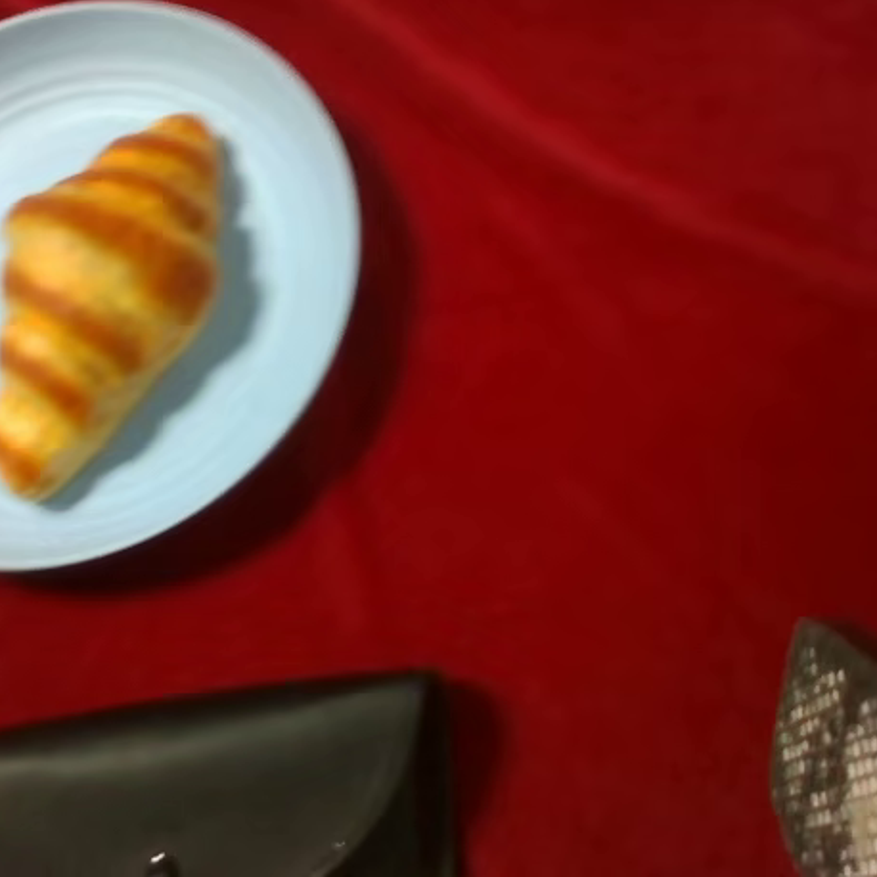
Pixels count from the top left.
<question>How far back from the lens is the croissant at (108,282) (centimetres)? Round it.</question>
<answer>Approximately 40 cm</answer>
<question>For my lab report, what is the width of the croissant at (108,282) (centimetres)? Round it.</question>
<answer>Approximately 7 cm</answer>
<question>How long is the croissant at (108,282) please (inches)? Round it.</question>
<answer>Approximately 5 in</answer>
